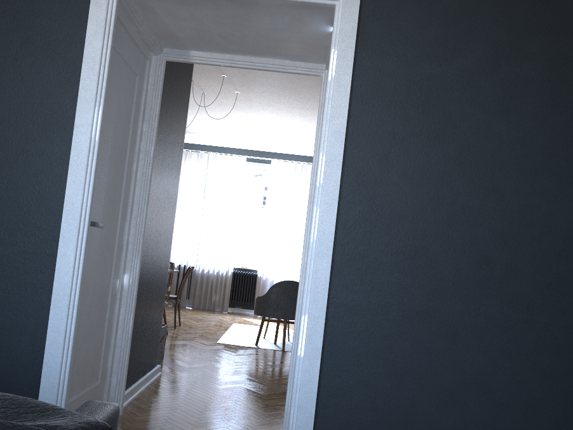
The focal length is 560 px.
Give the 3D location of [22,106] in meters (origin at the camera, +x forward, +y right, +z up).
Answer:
(2.48, -1.17, 0.48)

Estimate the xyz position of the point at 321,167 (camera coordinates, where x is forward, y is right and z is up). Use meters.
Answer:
(2.44, 0.15, 0.20)

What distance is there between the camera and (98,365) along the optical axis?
3086mm

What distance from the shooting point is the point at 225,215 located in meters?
9.93

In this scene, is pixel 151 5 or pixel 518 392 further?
pixel 151 5

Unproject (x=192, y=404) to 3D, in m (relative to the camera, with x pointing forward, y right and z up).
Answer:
(3.73, -0.63, -1.27)

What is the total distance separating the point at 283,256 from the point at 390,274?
24.5ft

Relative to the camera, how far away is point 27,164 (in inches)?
96.9

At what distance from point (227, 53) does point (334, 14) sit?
0.90m

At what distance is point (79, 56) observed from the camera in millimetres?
2499

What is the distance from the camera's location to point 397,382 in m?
2.38

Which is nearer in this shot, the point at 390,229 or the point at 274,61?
the point at 390,229

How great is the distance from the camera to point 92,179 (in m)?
2.45

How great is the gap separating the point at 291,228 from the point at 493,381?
25.0ft

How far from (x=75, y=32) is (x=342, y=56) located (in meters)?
1.18

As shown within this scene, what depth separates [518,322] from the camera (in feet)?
7.86

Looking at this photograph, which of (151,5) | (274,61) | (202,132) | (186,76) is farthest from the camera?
(202,132)

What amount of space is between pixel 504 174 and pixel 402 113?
1.67 ft

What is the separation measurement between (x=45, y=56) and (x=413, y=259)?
72.8 inches

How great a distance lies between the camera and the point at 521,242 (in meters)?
2.42

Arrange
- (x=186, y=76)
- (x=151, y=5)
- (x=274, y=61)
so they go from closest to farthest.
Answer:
(x=151, y=5)
(x=274, y=61)
(x=186, y=76)

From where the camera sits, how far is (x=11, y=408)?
1.24 m

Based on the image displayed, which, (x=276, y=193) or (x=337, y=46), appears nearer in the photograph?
(x=337, y=46)
